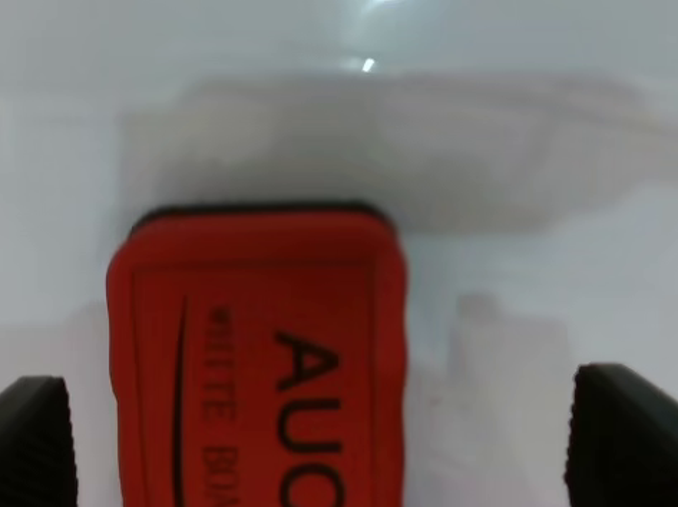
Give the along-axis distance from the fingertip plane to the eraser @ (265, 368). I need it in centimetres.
Roughly 2.9 centimetres

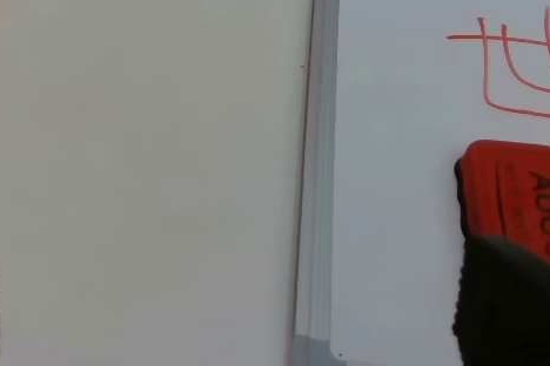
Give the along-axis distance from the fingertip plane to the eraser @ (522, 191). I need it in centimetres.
Roughly 22.5 centimetres

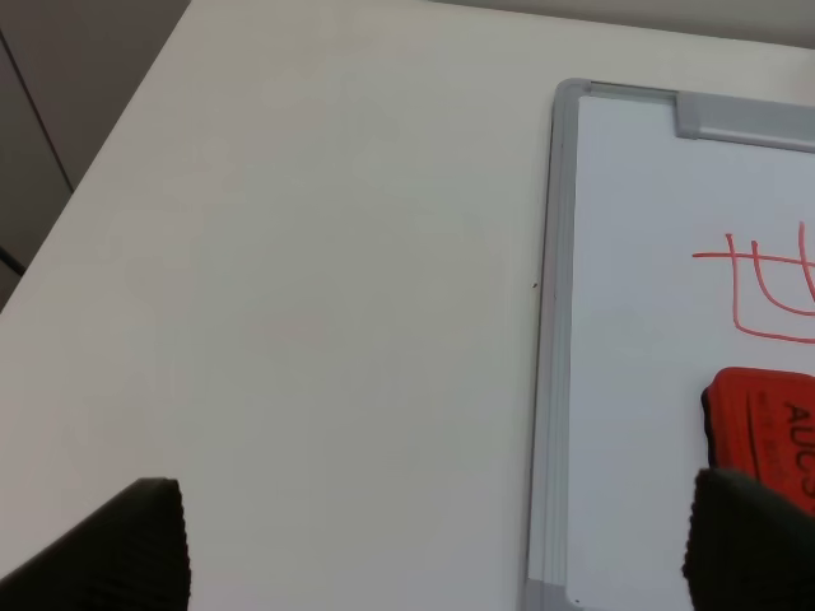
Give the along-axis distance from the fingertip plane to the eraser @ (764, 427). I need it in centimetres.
Roughly 22.0 centimetres

